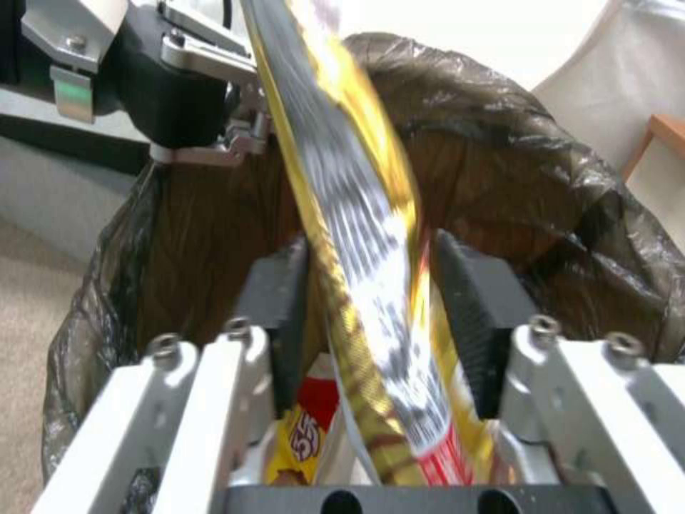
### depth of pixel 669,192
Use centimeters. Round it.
The camera is 39cm from pixel 669,192.

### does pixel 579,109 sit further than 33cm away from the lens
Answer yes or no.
Yes

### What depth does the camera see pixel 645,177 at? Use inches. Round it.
I'd say 17in.

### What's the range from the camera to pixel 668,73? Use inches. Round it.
The camera is 15in from pixel 668,73.

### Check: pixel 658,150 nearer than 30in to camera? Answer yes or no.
Yes

